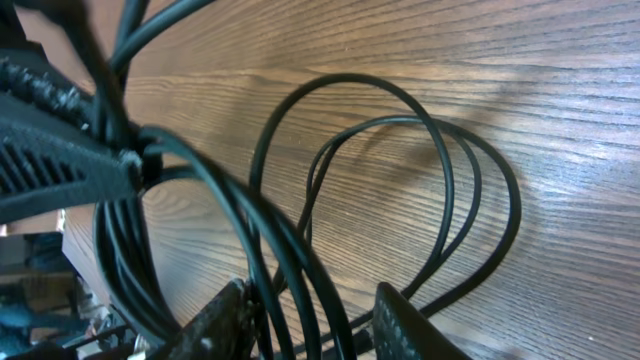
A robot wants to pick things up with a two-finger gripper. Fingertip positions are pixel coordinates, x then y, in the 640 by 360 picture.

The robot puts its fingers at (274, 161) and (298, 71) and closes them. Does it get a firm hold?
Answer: Yes

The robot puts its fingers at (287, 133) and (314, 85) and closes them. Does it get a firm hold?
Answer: No

